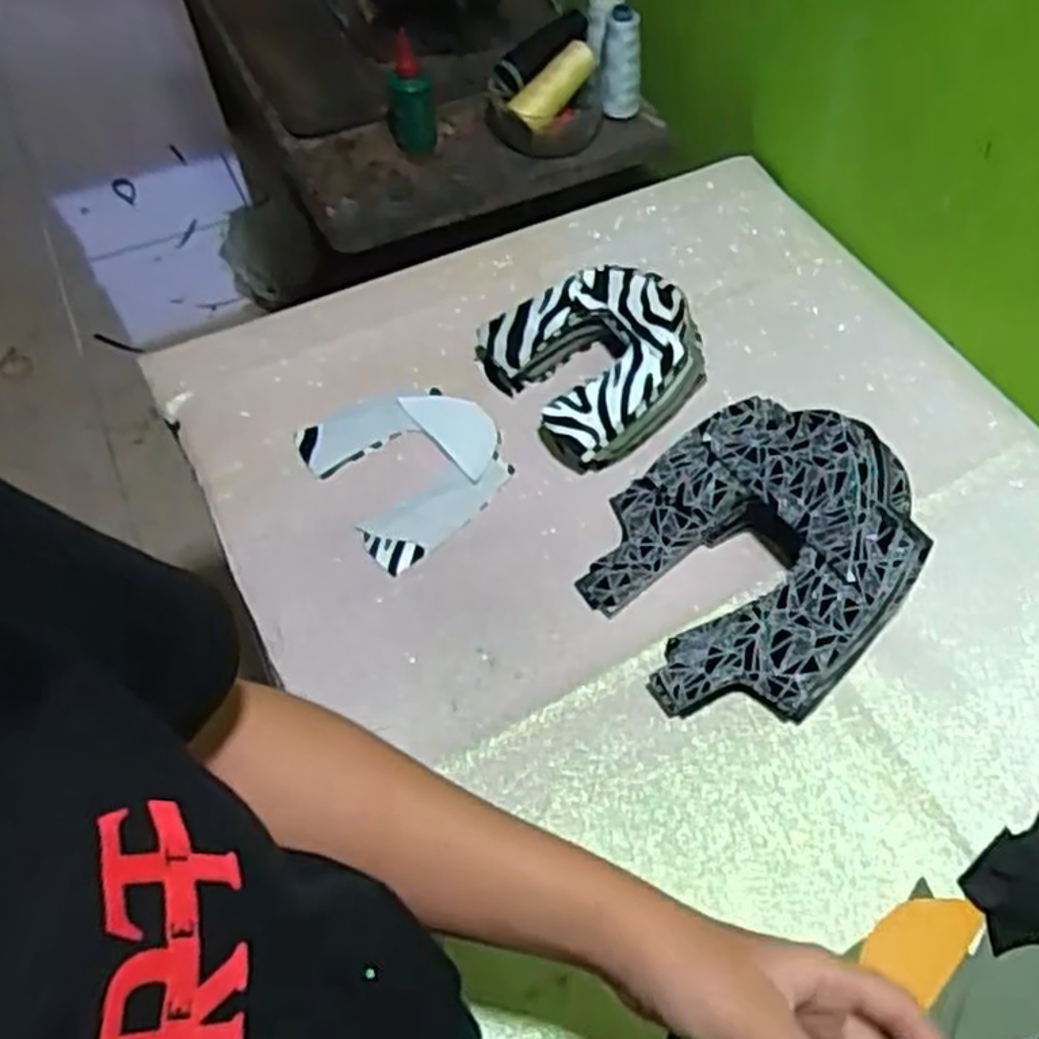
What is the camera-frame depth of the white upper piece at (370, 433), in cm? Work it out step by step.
Opposite edges: (359, 532), (499, 432)
True span across the view ≈ 13.4 cm
Span in the image = √((499 - 359)² + (532 - 432)²) = 172 px
Focal length ≈ 920 px
Depth = focal length × true span / span in the image = 920 × 13.4 / 172 = 71.7 cm
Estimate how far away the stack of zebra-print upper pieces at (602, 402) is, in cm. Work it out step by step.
Opposite edges: (499, 391), (681, 289)
True span across the view ≈ 17.0 cm
Span in the image = √((681 - 499)² + (391 - 289)²) = 209 px
Depth = focal length × true span / span in the image = 920 × 17.0 / 209 = 74.8 cm
